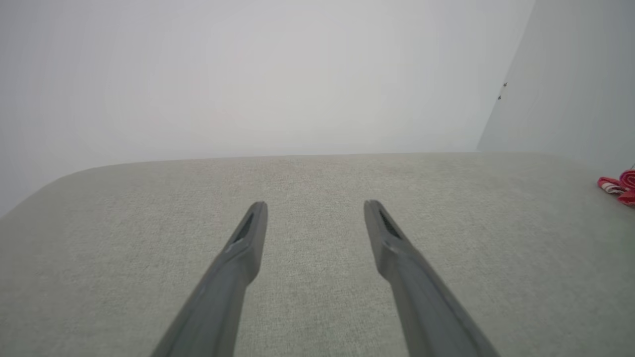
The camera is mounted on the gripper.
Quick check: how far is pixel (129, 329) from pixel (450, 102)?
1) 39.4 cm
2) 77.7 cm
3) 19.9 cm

2

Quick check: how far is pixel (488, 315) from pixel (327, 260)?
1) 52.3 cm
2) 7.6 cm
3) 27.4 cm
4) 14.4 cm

4

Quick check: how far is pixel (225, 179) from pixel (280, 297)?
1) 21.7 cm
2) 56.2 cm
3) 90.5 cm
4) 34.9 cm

1

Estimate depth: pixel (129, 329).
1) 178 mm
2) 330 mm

1

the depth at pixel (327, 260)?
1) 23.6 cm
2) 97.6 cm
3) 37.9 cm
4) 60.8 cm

1

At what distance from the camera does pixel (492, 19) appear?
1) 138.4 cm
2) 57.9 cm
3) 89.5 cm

2

